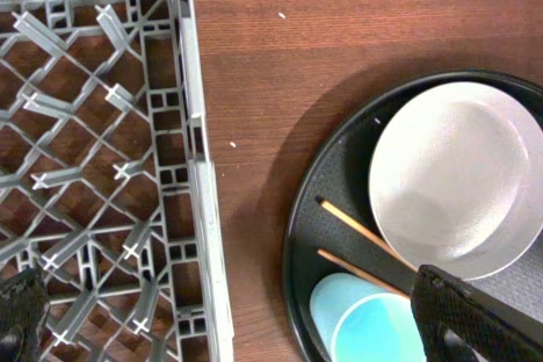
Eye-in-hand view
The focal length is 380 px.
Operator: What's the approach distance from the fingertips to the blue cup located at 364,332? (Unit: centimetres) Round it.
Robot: 15 centimetres
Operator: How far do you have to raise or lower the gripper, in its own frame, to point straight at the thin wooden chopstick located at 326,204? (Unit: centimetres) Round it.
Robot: 13 centimetres down
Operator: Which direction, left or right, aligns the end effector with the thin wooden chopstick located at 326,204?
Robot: right
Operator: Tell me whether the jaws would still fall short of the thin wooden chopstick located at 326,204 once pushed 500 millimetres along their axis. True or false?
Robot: false
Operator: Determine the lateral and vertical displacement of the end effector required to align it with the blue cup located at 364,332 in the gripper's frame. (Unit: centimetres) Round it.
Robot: 11 centimetres right, 21 centimetres down
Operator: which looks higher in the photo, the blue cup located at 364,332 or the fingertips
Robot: the fingertips
